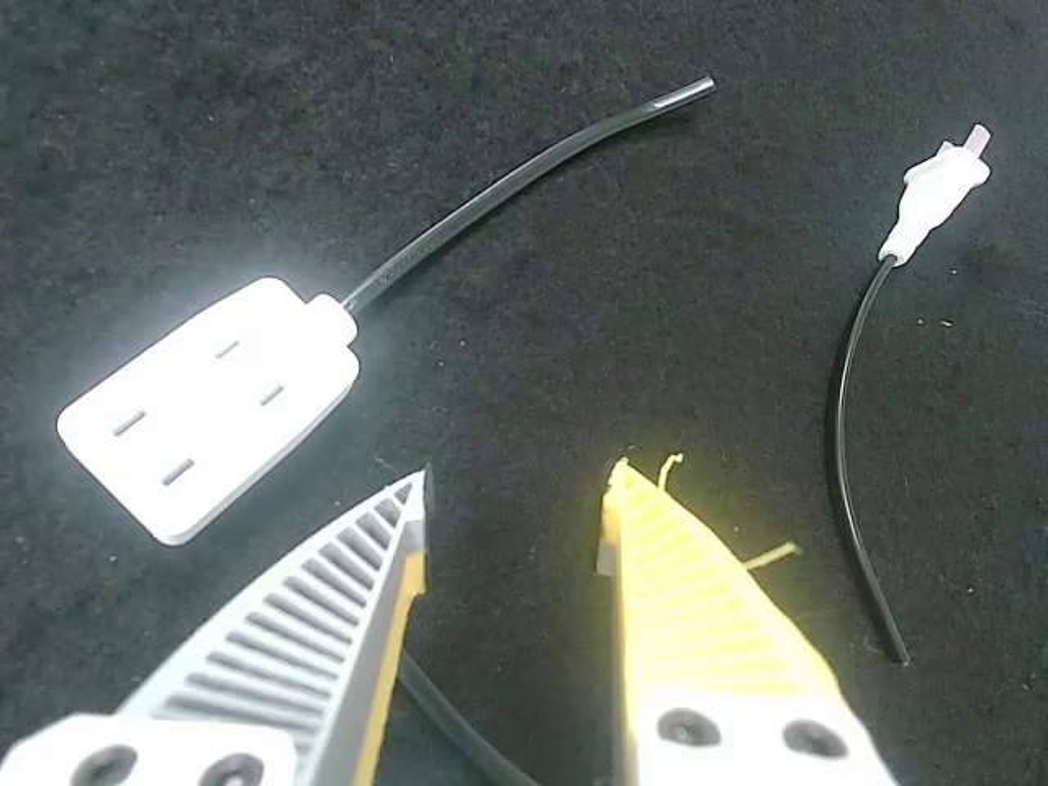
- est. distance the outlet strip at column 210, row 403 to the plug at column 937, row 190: 22.7 centimetres
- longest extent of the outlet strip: 5.3 centimetres
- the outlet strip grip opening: 2.9 centimetres
